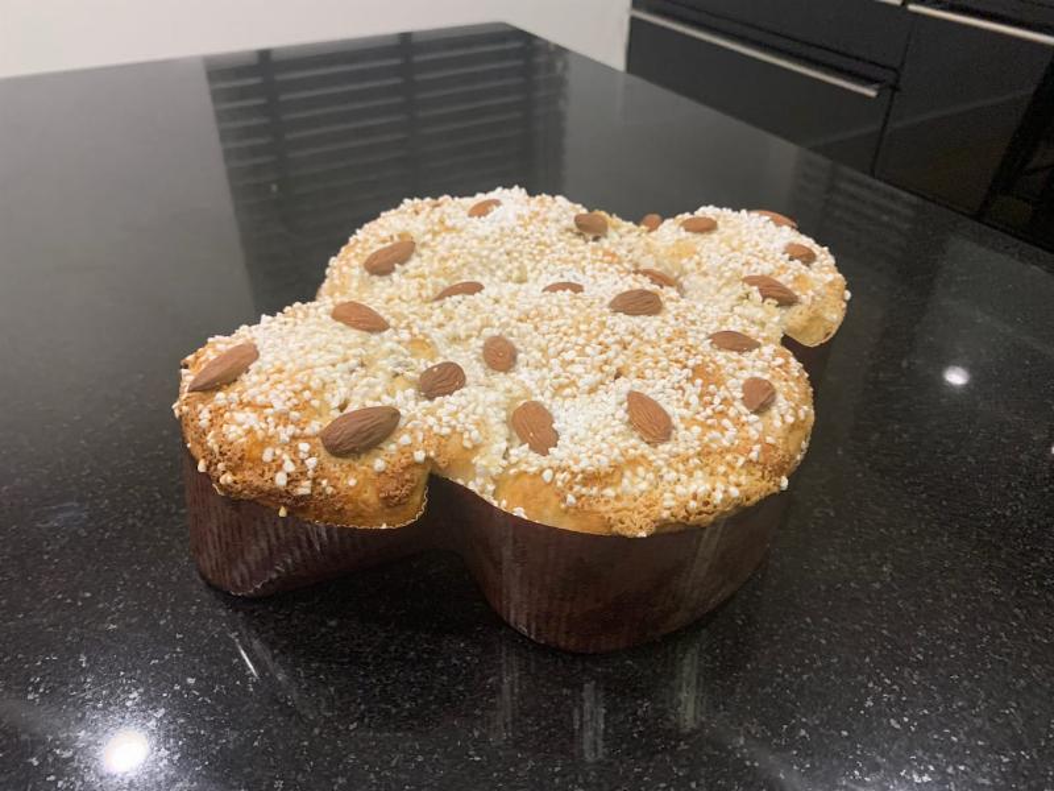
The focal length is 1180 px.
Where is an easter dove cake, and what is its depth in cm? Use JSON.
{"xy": [517, 400], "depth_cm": 40.8}
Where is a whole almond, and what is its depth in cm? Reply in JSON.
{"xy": [359, 430], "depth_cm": 38.3}
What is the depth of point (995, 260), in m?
0.598
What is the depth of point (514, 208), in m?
0.520
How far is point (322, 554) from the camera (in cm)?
40.4
